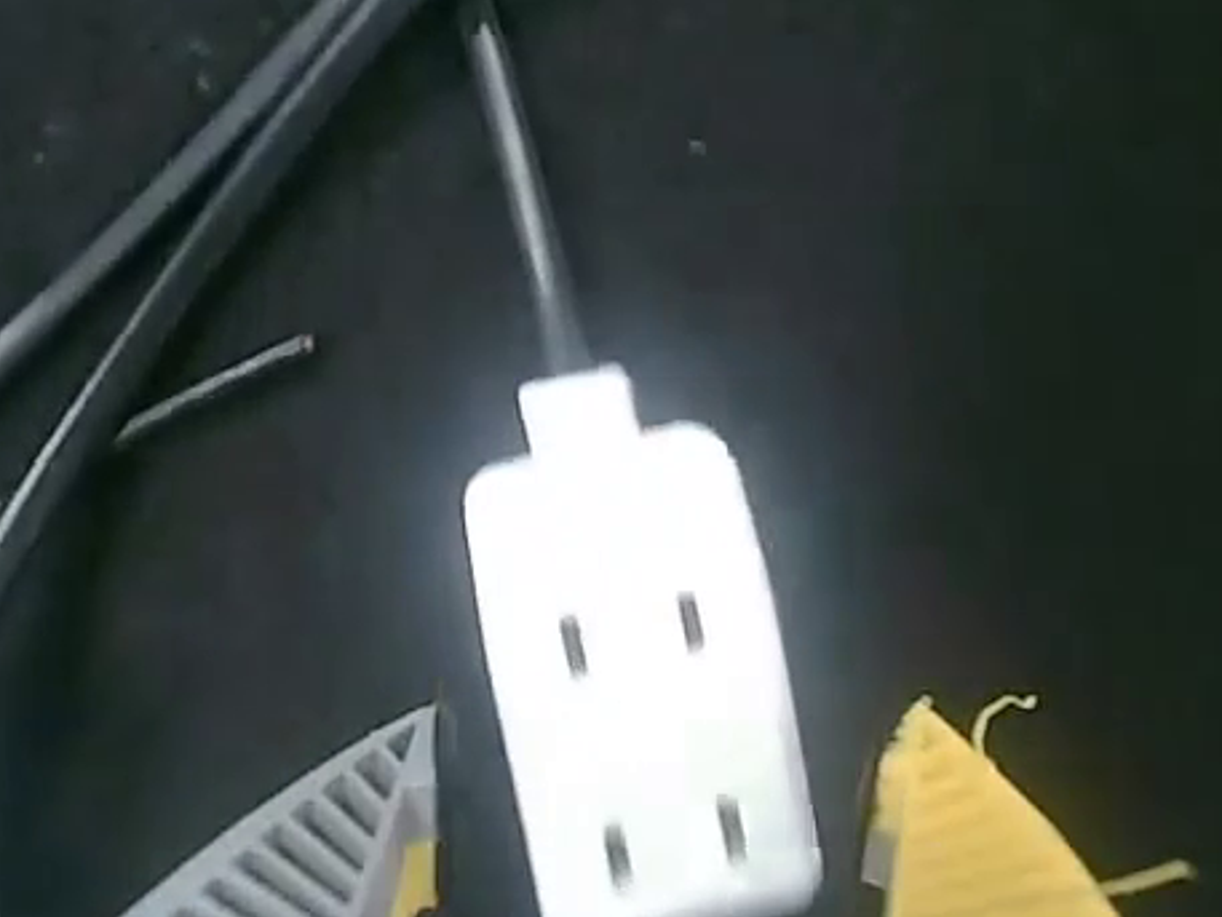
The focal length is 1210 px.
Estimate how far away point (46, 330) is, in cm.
12.9
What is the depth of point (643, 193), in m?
0.14
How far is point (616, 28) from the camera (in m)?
0.13
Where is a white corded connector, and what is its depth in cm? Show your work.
Position in the image: (632, 637)
Edges: (494, 684), (776, 624)
Apparent size = √((776 − 494)² + (684 − 624)²) = 288 px
Real size ≈ 2.9 cm
Distance from the camera = focal length × real size ÷ apparent size = 1210 × 2.9 ÷ 288 = 12.2 cm
